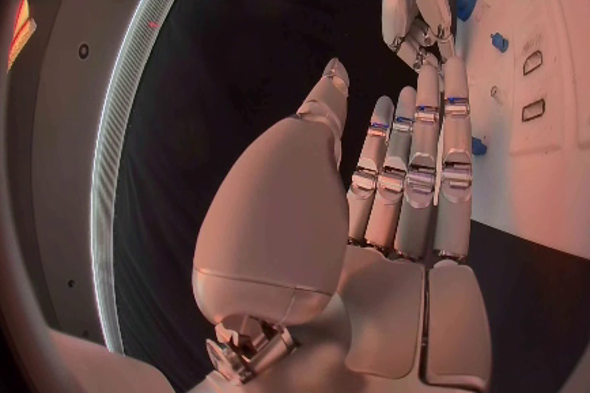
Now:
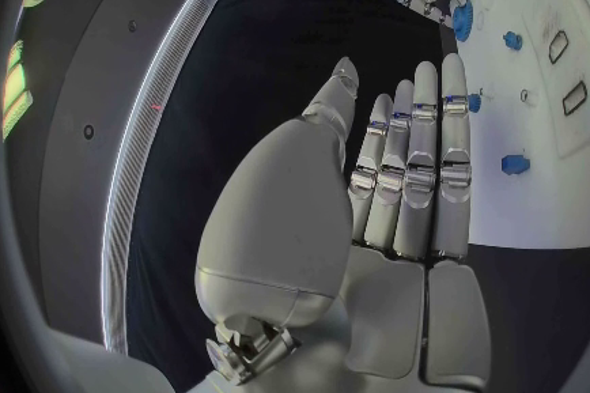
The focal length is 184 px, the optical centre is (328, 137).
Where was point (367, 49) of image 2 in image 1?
[373, 1]
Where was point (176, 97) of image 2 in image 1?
[174, 15]
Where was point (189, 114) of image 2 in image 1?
[187, 34]
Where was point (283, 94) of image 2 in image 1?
[283, 26]
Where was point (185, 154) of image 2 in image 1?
[180, 73]
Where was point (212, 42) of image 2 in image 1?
out of view
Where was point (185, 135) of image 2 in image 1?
[181, 54]
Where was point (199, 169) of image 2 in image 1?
[192, 89]
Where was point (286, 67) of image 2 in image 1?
[289, 0]
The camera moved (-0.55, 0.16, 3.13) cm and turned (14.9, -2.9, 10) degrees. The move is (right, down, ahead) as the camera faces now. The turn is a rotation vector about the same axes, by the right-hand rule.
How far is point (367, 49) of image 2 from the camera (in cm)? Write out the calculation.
In image 1: (373, 1)
Lens distortion: too large to triangulate
Depth by eye ~ 67.9 cm
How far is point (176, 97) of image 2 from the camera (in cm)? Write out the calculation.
In image 1: (174, 15)
Lens distortion: too large to triangulate
Depth by eye ~ 92.8 cm
